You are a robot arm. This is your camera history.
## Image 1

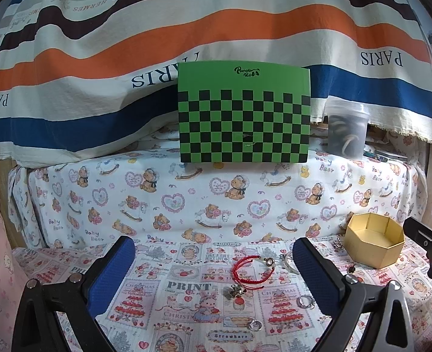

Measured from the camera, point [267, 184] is 26.7 cm away.
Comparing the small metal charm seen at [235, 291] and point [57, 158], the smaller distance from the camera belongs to the small metal charm seen at [235, 291].
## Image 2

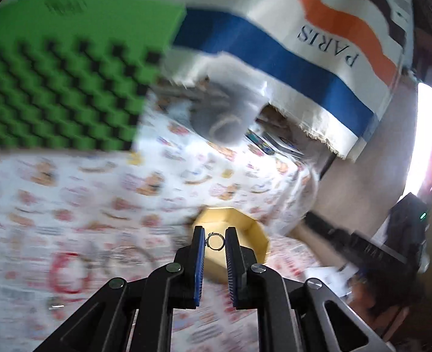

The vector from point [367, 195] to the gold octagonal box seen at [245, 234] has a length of 29.1 cm.
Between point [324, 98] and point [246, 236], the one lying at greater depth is point [246, 236].
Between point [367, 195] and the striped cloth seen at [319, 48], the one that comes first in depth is the striped cloth seen at [319, 48].
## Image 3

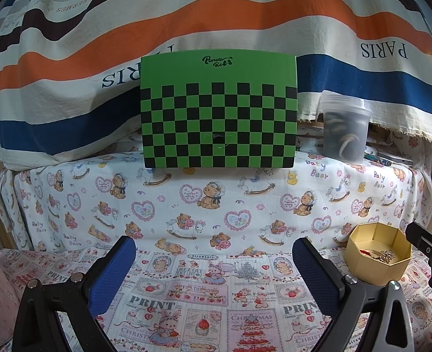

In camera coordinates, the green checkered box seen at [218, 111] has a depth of 18.4 cm.
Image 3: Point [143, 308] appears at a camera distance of 15.3 cm.
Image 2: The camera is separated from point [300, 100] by 28.1 cm.
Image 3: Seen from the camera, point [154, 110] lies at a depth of 18.4 cm.
